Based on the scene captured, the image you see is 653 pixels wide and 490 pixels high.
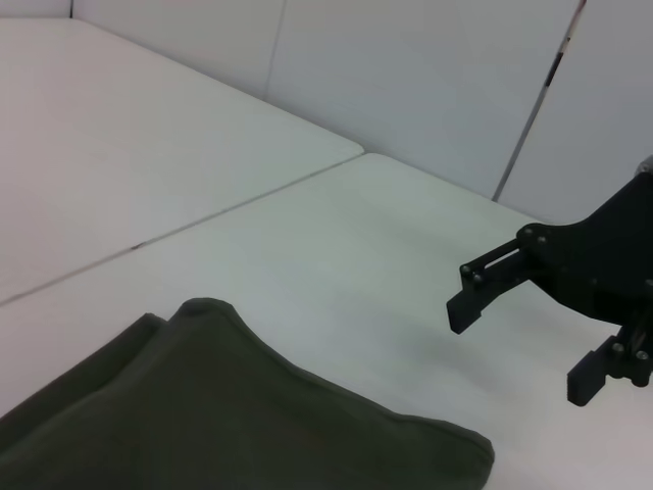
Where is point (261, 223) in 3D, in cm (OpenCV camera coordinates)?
(-5.6, -2.5, 60.1)

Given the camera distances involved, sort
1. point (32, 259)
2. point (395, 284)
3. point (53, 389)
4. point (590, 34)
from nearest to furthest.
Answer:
point (53, 389), point (32, 259), point (395, 284), point (590, 34)

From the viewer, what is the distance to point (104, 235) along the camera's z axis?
50.2 centimetres

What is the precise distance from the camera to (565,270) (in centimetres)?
35.3

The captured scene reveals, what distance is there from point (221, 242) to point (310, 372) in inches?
6.72

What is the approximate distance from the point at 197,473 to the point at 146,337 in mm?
112

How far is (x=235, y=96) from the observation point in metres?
0.92

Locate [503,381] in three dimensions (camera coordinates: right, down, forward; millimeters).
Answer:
(140, 101, 477)

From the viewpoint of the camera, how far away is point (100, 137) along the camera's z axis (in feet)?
2.18

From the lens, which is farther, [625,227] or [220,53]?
[220,53]

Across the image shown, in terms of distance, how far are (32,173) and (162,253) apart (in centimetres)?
15.9

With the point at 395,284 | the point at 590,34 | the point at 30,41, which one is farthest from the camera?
the point at 30,41

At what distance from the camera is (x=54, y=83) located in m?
0.76

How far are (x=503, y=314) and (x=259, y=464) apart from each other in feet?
1.02

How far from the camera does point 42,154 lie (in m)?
0.59

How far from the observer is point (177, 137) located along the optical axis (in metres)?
0.72

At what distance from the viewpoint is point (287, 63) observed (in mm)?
920

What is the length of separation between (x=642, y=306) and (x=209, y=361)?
255 mm

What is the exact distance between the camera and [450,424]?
0.41 m

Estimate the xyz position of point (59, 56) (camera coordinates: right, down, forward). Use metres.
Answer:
(-0.353, -0.261, 0.853)

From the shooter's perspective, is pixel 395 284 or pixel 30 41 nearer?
pixel 395 284

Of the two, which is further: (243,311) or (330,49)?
(330,49)

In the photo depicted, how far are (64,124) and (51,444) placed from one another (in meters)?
0.44
